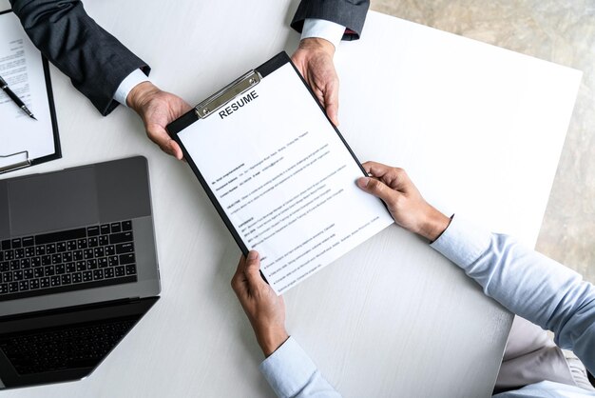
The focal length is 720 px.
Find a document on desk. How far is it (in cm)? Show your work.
Location: (280, 176)
Edge pixels: (231, 89), (337, 269)
Apparent size = √((337 - 231)² + (269 - 89)²) = 209 px
Physical size ≈ 29.9 cm
Depth = focal length × physical size / apparent size = 720 × 29.9 / 209 = 103.0 cm
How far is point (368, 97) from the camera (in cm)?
108.3
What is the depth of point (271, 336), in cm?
103.2
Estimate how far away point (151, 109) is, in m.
1.073
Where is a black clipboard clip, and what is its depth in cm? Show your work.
Location: (227, 94)
Edge pixels: (196, 114), (259, 73)
Apparent size = √((259 - 196)² + (114 - 73)²) = 75 px
Physical size ≈ 10.8 cm
Depth = focal length × physical size / apparent size = 720 × 10.8 / 75 = 103.7 cm
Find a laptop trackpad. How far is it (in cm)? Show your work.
Location: (53, 202)
Edge pixels: (10, 211), (96, 191)
Apparent size = √((96 - 10)² + (211 - 191)²) = 88 px
Physical size ≈ 13.4 cm
Depth = focal length × physical size / apparent size = 720 × 13.4 / 88 = 109.6 cm
